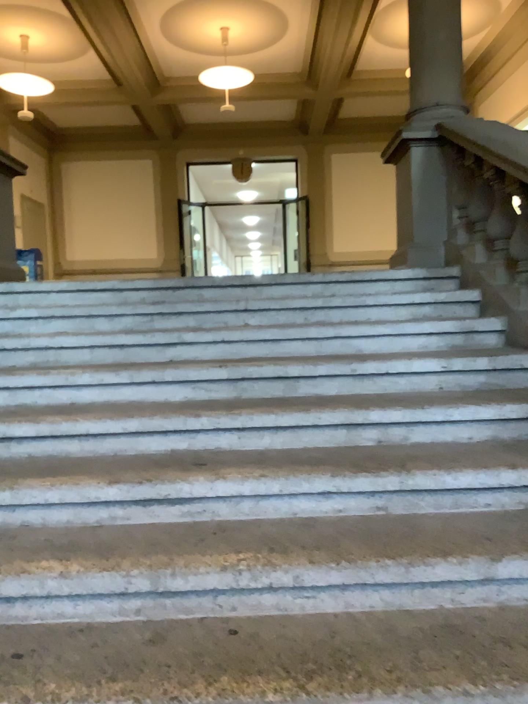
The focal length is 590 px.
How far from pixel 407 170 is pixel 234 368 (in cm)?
220

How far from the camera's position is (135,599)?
64.0 inches

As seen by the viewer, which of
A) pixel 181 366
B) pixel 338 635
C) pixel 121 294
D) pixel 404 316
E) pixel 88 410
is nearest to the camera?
pixel 338 635

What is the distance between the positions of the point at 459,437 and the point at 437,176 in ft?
7.36

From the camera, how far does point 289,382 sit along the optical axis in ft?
8.37

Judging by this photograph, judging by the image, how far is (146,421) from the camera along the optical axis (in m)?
2.32

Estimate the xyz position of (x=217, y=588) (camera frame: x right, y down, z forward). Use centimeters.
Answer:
(-12, 67, 161)

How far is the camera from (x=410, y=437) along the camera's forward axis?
2211mm

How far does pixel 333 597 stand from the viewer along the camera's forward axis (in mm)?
1622

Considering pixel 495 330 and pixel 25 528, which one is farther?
pixel 495 330

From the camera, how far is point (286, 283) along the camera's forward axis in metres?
3.44

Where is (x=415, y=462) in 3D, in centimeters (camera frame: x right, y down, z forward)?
(51, 40, 199)

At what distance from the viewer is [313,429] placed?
2.27 m

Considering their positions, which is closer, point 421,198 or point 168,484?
point 168,484

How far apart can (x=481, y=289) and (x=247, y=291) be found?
1.32m

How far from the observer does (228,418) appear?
2332 mm

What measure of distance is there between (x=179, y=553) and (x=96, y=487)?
1.39ft

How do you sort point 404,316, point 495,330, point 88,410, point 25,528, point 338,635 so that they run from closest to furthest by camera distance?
point 338,635, point 25,528, point 88,410, point 495,330, point 404,316

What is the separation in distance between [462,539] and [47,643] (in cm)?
117

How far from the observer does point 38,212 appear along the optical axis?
16.0 ft

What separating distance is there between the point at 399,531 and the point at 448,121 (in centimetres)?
251

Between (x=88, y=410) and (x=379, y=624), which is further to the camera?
(x=88, y=410)

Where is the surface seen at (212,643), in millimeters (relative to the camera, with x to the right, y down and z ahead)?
(-128, 751, 1481)
